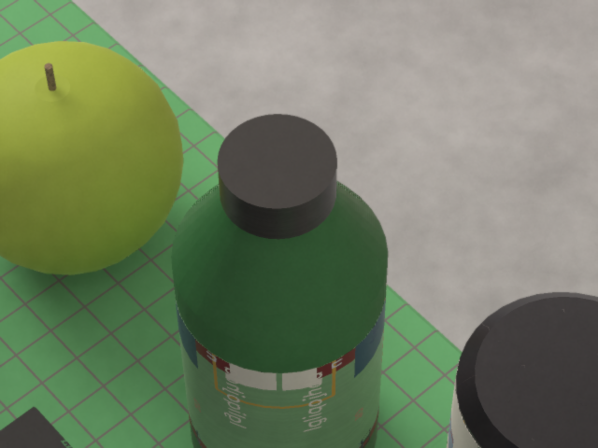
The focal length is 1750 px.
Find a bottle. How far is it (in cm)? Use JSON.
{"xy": [280, 296], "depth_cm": 44.8}
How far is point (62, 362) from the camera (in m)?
0.560
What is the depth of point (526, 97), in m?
1.433
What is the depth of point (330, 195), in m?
0.437
